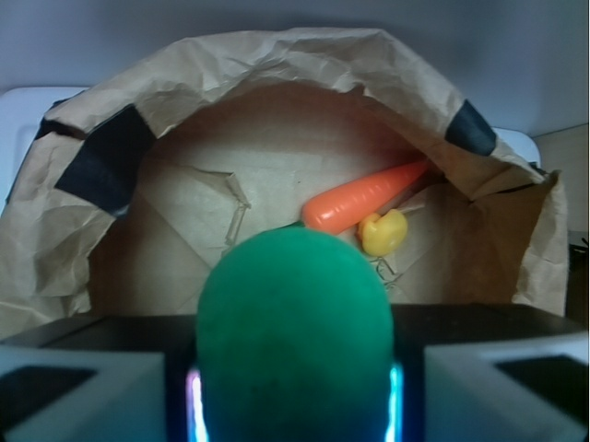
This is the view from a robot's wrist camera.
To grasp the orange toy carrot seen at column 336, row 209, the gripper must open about 0.023 m.
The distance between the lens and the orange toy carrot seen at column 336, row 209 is 0.194 m.
